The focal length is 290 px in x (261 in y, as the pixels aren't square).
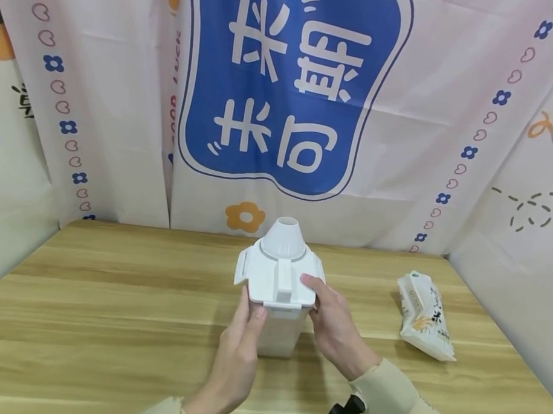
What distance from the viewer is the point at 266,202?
714mm

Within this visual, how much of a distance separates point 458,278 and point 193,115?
2.526ft

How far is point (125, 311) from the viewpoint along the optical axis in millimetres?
522

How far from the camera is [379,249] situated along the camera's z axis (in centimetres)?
82.3

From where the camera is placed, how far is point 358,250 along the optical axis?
812 millimetres

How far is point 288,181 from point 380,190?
0.23 m

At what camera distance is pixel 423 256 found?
0.82 meters

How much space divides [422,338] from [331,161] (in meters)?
0.42

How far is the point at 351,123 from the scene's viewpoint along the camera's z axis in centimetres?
61.8

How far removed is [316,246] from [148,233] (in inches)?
17.17

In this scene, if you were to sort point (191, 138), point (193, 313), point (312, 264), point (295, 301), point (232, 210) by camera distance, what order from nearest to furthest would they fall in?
point (295, 301) → point (312, 264) → point (193, 313) → point (191, 138) → point (232, 210)

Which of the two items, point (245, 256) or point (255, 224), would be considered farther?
point (255, 224)

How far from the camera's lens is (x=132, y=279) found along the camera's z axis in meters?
0.59

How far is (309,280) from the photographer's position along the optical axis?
42.2 centimetres

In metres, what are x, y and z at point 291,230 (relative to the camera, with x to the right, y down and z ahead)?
(0.026, 0.042, 0.476)

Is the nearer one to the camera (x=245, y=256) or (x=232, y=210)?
(x=245, y=256)

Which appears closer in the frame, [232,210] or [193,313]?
[193,313]

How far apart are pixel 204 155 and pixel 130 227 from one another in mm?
303

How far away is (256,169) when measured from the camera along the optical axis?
0.66 meters

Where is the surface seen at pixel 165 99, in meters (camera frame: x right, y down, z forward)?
(-0.229, -0.247, 0.612)

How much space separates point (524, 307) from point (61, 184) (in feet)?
3.35

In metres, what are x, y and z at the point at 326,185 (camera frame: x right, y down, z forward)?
(0.117, -0.055, 0.678)

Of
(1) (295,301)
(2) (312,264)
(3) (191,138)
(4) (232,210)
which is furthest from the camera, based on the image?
(4) (232,210)
